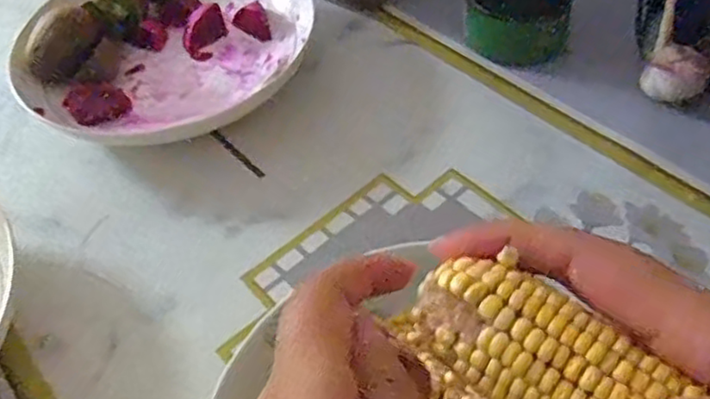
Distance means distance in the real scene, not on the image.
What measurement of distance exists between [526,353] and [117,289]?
25.4cm

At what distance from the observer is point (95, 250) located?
395mm

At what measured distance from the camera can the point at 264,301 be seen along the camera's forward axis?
36.4 cm

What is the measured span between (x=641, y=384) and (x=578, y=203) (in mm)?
205

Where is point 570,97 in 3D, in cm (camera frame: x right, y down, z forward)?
(14.2, -6.7, 44.2)

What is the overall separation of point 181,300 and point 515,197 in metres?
0.200

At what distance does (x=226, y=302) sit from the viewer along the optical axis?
368 mm

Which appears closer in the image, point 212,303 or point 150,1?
point 212,303

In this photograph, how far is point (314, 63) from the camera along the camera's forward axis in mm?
485

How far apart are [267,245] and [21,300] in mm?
139

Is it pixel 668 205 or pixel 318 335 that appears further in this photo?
pixel 668 205

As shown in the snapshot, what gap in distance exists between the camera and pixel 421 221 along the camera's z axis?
38.6 centimetres

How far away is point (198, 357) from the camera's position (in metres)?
0.352

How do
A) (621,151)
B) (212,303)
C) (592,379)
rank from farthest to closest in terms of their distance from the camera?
(621,151)
(212,303)
(592,379)

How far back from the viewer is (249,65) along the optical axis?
1.557ft

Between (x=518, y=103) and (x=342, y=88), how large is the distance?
120 millimetres

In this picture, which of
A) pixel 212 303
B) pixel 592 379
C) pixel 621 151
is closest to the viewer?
pixel 592 379

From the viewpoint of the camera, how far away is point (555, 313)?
20.7cm

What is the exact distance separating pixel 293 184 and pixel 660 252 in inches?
8.34

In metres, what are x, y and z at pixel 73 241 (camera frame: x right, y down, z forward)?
(-0.166, 0.025, 0.400)

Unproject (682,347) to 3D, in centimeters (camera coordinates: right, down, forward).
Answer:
(9.5, 4.3, 19.7)

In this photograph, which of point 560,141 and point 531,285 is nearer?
point 531,285

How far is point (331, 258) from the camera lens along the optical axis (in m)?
0.377
